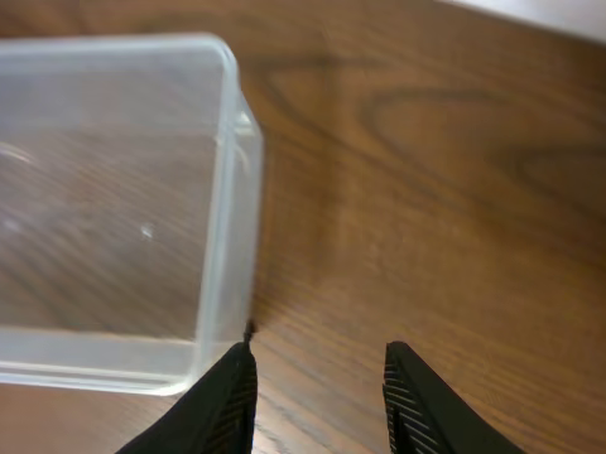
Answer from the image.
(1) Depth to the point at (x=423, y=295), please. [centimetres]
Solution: Roughly 27 centimetres
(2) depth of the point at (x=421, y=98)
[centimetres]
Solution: Roughly 30 centimetres
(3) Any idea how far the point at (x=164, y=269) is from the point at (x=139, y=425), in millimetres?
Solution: Roughly 110 millimetres
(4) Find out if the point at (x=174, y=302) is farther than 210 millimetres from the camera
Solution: Yes
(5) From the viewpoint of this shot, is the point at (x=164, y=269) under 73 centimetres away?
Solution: Yes
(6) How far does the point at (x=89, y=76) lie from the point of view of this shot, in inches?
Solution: Roughly 11 inches
